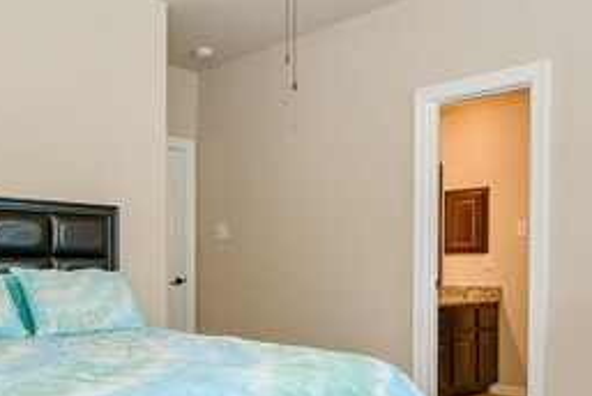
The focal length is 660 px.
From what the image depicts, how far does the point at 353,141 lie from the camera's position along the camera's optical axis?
456 cm

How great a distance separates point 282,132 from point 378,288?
1.42m

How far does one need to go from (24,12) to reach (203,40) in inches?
62.4

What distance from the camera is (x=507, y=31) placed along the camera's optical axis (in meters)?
3.89

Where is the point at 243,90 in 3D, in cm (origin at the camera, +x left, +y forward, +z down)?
(44, 530, -83)

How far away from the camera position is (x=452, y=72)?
4.10m

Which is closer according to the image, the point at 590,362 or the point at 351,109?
the point at 590,362

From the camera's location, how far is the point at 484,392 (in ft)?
17.7

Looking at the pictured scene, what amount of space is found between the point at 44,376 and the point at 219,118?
3.78 metres

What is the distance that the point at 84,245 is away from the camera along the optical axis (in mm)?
3709

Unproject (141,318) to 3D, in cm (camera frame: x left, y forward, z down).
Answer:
(80, 328, 63)

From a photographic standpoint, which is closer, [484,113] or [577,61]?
[577,61]

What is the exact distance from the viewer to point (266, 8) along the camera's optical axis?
4434 mm

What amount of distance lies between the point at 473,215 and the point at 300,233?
5.66ft

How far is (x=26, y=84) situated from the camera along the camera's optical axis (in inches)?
144

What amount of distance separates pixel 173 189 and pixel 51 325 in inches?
103

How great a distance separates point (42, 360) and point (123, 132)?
7.01 feet

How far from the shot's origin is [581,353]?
346cm

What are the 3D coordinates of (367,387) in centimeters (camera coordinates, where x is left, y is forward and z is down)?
(-22, 208, 62)

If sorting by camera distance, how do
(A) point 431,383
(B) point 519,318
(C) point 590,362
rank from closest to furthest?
(C) point 590,362 < (A) point 431,383 < (B) point 519,318

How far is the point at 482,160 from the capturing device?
5749mm

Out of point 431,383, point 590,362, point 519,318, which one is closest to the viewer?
point 590,362

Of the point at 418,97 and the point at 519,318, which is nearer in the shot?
the point at 418,97
